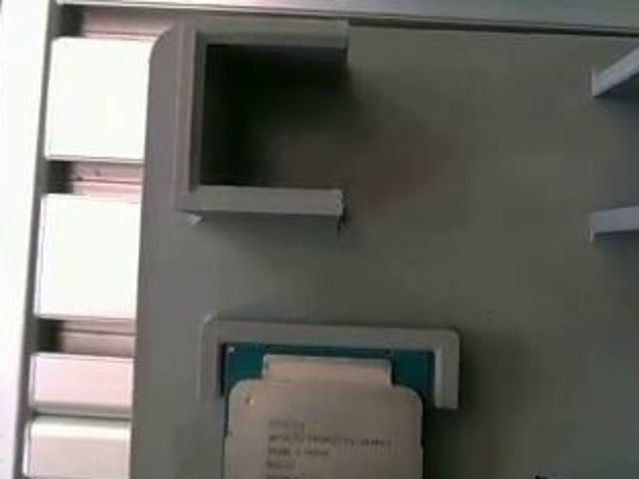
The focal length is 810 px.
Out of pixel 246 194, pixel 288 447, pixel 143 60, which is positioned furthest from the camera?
pixel 143 60

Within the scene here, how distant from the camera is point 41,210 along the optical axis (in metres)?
0.201

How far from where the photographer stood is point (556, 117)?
194 mm

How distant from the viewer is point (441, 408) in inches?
7.64

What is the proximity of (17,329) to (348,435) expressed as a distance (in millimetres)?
87

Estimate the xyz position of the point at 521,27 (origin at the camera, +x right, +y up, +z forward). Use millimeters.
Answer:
(50, 53, 200)

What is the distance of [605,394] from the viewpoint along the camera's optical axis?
0.638 ft

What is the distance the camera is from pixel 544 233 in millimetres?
194

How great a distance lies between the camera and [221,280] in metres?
0.194

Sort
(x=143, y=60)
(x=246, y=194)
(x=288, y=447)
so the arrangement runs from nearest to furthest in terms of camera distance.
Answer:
1. (x=246, y=194)
2. (x=288, y=447)
3. (x=143, y=60)

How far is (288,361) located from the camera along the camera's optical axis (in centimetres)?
18.0

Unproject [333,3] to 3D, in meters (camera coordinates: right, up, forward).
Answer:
(0.004, 0.059, 0.201)

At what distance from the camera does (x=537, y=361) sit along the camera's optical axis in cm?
19.4

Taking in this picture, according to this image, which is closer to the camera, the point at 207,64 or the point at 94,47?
the point at 207,64

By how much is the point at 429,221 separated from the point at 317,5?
0.200 ft

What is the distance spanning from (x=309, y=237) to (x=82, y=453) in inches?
3.06

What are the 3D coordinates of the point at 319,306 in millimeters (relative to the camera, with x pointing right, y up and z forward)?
(0, -16, 194)

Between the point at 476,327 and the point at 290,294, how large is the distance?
0.045 metres

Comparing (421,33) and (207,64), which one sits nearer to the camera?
(207,64)

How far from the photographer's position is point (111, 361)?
0.657ft

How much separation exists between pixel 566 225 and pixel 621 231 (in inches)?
0.65

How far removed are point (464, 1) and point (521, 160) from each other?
0.140 ft
